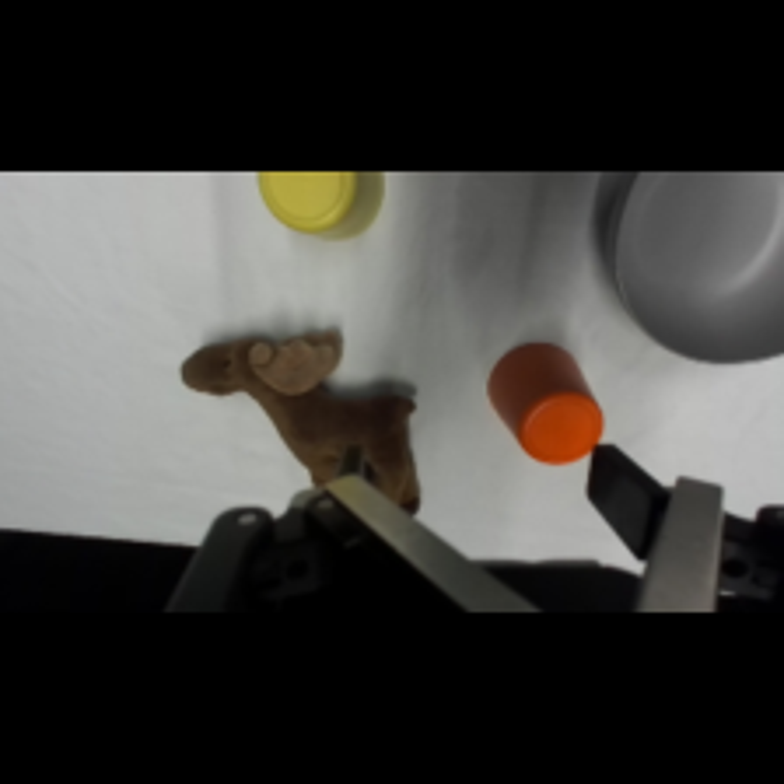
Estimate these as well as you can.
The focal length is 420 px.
The orange cup — depth? Reply in plain English. Answer: Looks like 29 centimetres.
Report the point-to-point distance between the brown toy animal at (x=316, y=407) and the orange cup at (x=544, y=404). Reply in plain English. Answer: roughly 17 centimetres
Depth of the brown toy animal from the viewer? Reply in plain English. Answer: It's roughly 34 centimetres from the lens.
